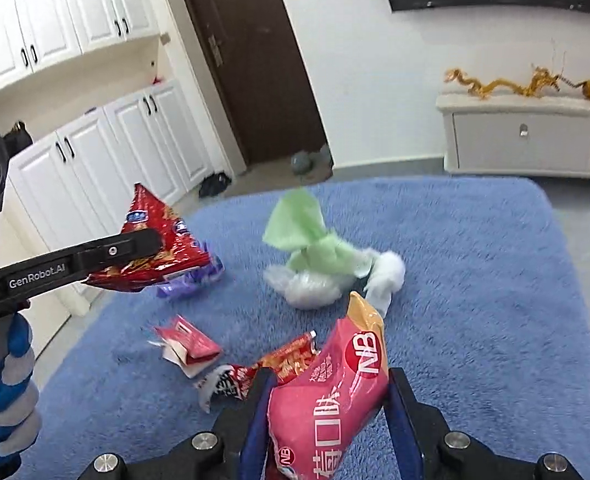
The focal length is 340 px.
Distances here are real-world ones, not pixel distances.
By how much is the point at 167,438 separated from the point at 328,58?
1.644 metres

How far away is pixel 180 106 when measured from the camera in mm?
2298

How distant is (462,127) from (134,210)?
1245 millimetres

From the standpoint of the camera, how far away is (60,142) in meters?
1.482

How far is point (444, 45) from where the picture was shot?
3.952ft

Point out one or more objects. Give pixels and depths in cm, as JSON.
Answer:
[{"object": "small pink packet", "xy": [186, 343], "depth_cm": 27.8}, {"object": "pink snack bag", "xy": [329, 403], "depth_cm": 9.1}, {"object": "green bag", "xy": [304, 235], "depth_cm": 28.1}]

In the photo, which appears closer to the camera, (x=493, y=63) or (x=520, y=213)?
(x=520, y=213)

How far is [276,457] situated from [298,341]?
0.158 metres

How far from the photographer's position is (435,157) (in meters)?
1.527

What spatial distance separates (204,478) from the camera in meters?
0.061

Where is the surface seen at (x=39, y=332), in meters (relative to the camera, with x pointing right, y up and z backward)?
(-1.433, -0.432, -1.426)

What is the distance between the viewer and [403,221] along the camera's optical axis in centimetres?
37.3

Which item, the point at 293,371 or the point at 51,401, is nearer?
the point at 293,371

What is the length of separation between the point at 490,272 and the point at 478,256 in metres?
0.025

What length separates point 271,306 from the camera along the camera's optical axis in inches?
12.77

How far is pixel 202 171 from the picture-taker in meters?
2.528

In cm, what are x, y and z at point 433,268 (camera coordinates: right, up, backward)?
(12.6, -2.3, -29.0)

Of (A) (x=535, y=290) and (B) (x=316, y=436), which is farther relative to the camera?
(A) (x=535, y=290)
